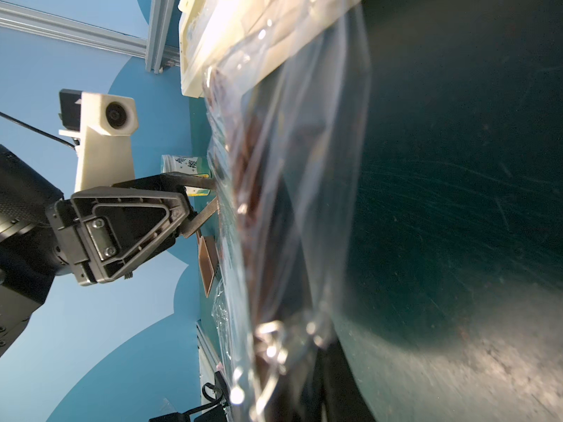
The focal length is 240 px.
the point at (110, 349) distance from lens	25.7in.
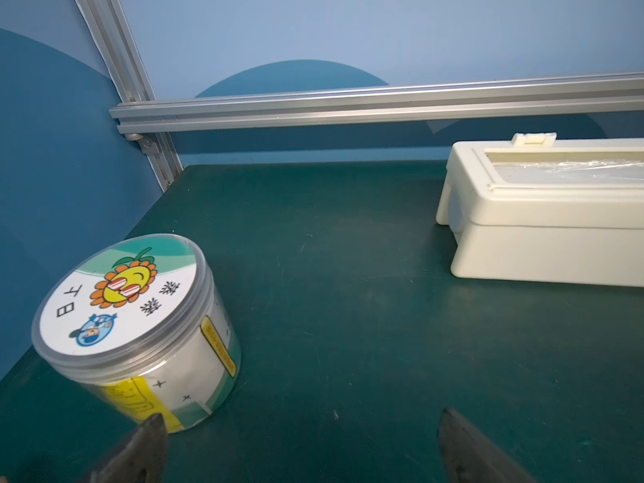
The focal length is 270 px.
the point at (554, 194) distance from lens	7.0in.
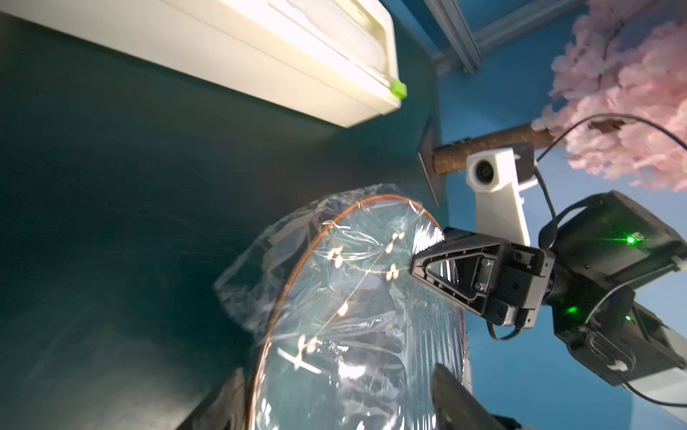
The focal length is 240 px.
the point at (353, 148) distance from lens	12.3in.
